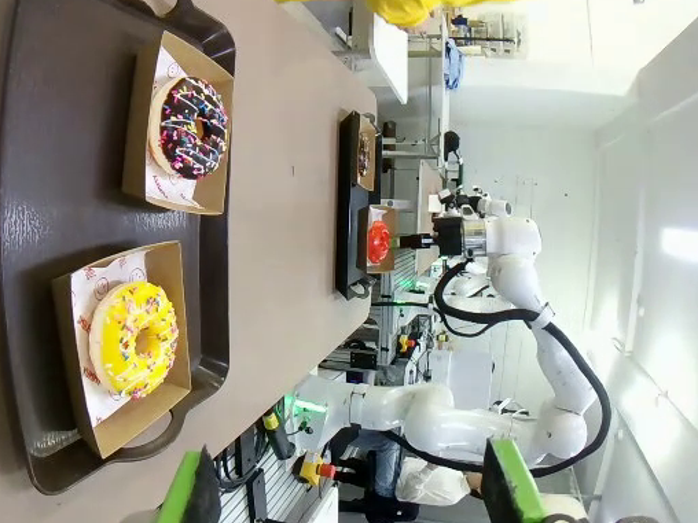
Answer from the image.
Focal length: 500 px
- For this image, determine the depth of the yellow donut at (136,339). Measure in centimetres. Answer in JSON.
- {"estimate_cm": 36.9}
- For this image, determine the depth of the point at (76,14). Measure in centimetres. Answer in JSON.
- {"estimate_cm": 30.6}
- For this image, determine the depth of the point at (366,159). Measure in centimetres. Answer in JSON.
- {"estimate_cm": 104.6}
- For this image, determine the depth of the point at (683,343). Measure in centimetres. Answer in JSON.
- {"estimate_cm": 287.0}
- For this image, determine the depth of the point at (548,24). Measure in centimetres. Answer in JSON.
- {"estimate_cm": 402.7}
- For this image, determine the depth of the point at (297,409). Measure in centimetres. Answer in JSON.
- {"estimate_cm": 116.5}
